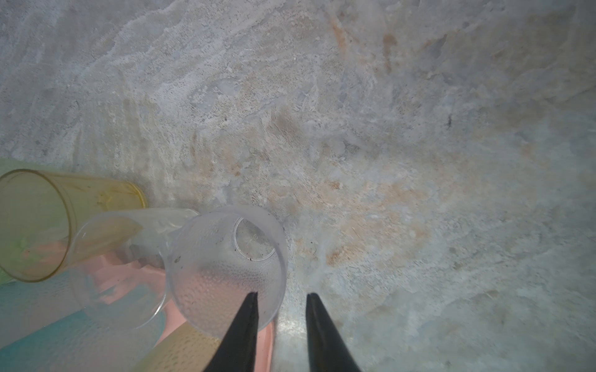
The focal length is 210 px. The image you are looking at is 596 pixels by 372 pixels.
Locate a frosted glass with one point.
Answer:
(226,267)

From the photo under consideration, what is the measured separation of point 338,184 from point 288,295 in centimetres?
11.0

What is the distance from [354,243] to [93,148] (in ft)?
0.928

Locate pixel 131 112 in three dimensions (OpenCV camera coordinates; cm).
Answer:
(-15.5, -7.1, 21.6)

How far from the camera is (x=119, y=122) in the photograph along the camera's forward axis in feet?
0.718

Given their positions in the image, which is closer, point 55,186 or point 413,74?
point 55,186

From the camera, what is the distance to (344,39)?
0.606ft

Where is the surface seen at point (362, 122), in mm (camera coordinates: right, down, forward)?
(71, -53, 186)

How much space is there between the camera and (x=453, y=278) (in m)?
0.181

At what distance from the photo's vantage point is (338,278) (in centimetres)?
19.4

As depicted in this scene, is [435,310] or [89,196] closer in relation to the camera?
[89,196]

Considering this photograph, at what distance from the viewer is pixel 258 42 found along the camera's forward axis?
7.69 inches

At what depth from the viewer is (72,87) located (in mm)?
225

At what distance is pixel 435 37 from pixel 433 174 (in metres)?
0.107

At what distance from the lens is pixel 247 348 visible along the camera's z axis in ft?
0.224

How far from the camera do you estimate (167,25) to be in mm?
207

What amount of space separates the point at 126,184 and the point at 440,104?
0.969 feet
